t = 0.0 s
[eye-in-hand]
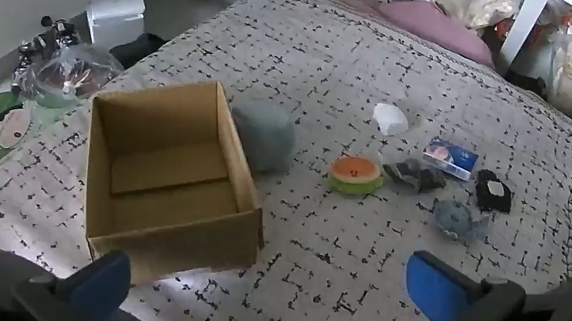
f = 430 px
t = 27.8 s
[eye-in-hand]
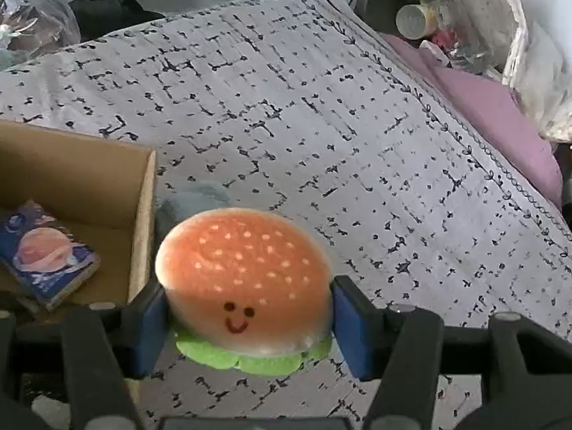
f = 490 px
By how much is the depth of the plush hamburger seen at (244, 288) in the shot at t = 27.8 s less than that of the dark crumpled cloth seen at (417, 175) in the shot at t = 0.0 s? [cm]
34.2 centimetres
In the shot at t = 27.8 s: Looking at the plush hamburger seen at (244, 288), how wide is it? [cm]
4.3 centimetres
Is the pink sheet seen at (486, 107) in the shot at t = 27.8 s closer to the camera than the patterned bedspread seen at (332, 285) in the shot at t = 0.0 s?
no
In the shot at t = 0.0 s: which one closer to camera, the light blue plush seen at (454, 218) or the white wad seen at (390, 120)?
the light blue plush
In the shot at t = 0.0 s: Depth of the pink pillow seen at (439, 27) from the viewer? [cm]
80.4 centimetres
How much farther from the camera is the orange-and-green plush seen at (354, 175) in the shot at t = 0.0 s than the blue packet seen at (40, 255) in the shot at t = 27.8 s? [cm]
18.2 centimetres
